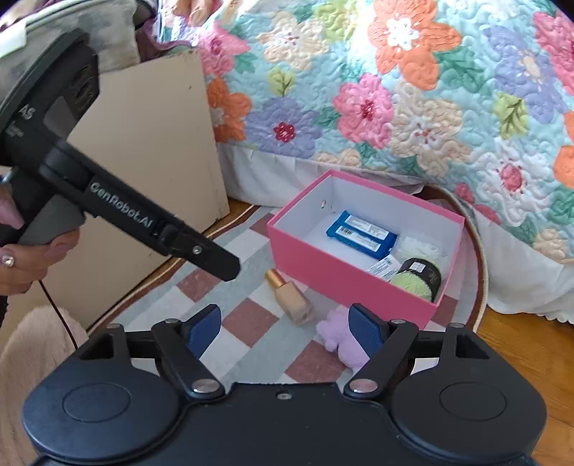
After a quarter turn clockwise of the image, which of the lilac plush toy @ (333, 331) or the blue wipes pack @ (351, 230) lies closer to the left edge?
The lilac plush toy
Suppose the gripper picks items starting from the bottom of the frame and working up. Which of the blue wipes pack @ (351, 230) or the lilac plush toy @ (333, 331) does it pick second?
The blue wipes pack
